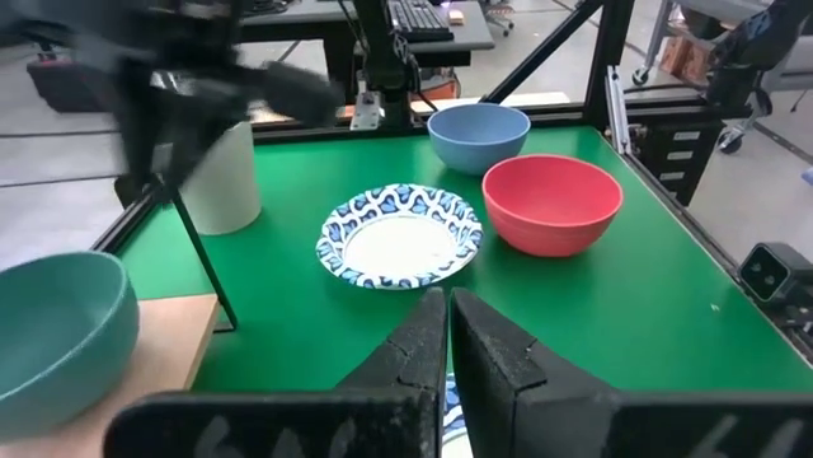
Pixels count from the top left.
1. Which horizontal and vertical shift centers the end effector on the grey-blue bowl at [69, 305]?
297 mm left and 118 mm down
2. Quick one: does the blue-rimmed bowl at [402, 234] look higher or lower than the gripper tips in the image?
higher
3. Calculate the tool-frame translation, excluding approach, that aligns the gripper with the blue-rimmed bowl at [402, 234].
22 mm left and 118 mm down
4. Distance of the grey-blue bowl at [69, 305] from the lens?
about 342 mm
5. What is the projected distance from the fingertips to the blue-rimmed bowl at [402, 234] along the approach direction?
about 377 mm
